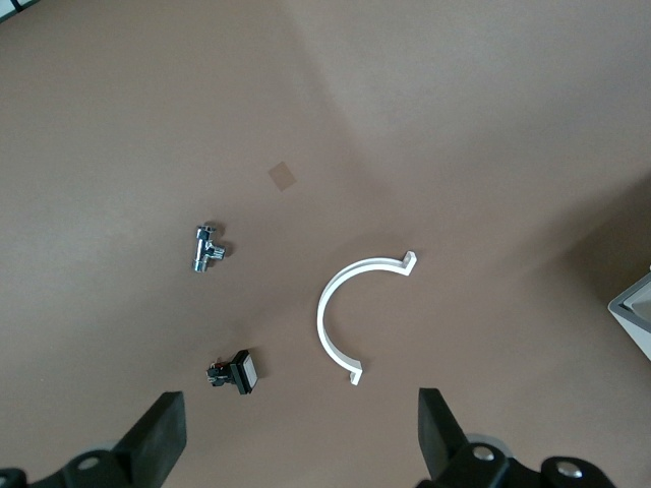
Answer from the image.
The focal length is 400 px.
> Tell me the distance from the viewpoint to the small black switch at (233, 372).
1) 0.30 meters
2) 0.52 meters
3) 0.88 meters
4) 0.18 meters
2) 0.52 meters
> What is the depth value of the spot at (158, 36)?
1) 0.44 meters
2) 0.12 meters
3) 0.22 meters
1) 0.44 meters
> When you look at this photo, can you tell me which of the two, the spot at (150, 460) or the spot at (595, 273), is positioned farther away from the camera that took it?
1) the spot at (150, 460)
2) the spot at (595, 273)
2) the spot at (595, 273)
